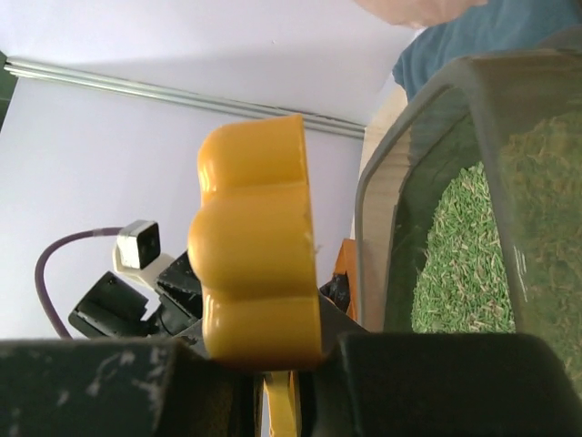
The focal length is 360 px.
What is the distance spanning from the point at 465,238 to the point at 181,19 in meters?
0.648

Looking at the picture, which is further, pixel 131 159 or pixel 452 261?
pixel 131 159

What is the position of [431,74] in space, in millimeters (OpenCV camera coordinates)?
(169, -177, 425)

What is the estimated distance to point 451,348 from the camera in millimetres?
31

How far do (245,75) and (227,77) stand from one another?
0.048 m

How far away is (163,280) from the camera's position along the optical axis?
1.142 feet

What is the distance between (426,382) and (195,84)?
0.966m

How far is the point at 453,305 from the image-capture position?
11.65 inches

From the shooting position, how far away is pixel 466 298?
0.933ft

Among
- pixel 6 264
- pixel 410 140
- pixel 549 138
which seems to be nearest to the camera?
pixel 549 138

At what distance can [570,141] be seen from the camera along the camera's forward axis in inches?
5.46

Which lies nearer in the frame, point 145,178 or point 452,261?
point 452,261

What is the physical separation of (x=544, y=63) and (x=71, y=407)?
200mm

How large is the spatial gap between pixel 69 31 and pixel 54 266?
0.538 meters

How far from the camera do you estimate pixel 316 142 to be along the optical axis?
0.965 metres

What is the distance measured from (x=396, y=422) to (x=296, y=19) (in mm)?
701

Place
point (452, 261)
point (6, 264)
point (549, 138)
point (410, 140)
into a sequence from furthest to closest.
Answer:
1. point (6, 264)
2. point (452, 261)
3. point (410, 140)
4. point (549, 138)

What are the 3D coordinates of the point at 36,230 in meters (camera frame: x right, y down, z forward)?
(-0.626, 0.023, 0.869)

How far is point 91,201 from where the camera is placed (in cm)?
88.7

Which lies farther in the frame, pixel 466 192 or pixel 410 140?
pixel 466 192

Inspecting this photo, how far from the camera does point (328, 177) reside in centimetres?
94.9

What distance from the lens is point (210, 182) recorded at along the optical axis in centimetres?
6.1

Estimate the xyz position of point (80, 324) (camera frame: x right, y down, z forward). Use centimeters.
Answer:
(-22.5, 11.0, 37.8)
